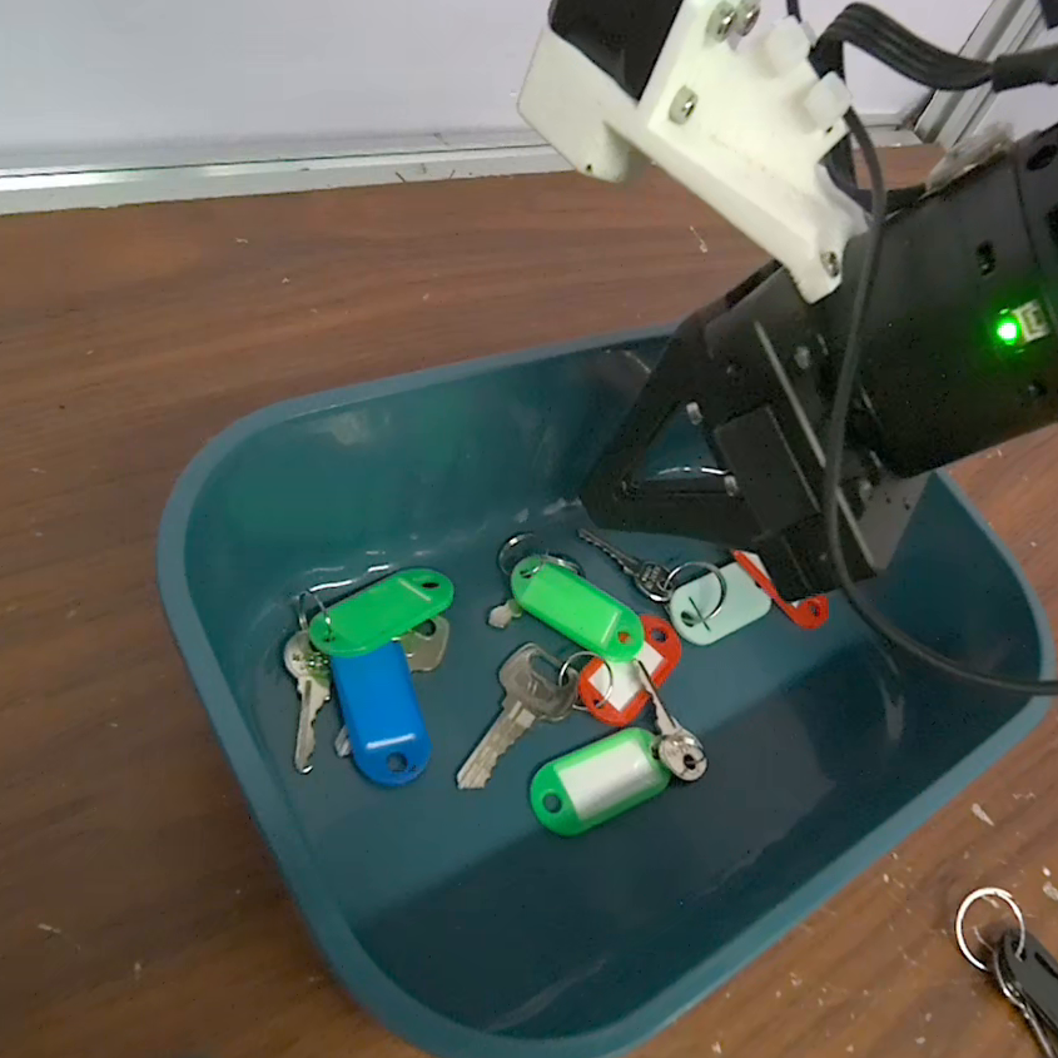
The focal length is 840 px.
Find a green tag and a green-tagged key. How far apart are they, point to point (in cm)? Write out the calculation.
Green tag: at (610, 775), depth: about 26.3 cm
Green-tagged key: at (359, 624), depth: about 25.6 cm
Gap in the image plane: about 8.8 cm
Depth gap = 26.3 - 25.6 = 0.7 cm
Straight-line distance = sqrt(gap in the image plane^2 + depth gap^2) = sqrt(8.8^2 + 0.7^2) = 8.8 cm
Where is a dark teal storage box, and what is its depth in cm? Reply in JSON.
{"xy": [526, 948], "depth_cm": 23.5}
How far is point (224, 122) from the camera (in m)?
0.369
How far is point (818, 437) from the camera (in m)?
0.188
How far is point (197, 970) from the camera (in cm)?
20.5
